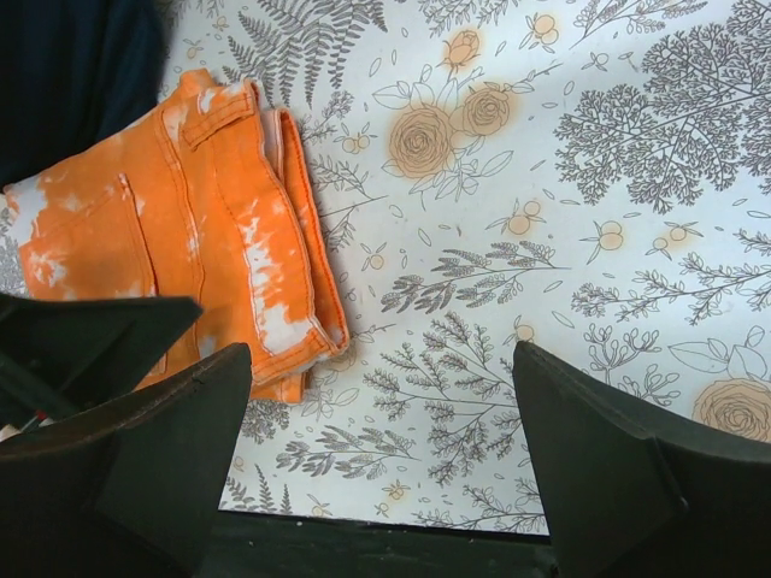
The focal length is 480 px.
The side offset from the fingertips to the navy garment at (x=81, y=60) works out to 8.0 in to the left.
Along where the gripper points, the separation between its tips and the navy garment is 9.4 in.
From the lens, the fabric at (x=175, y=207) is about 12.8 in away.
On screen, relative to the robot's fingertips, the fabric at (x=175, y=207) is higher.
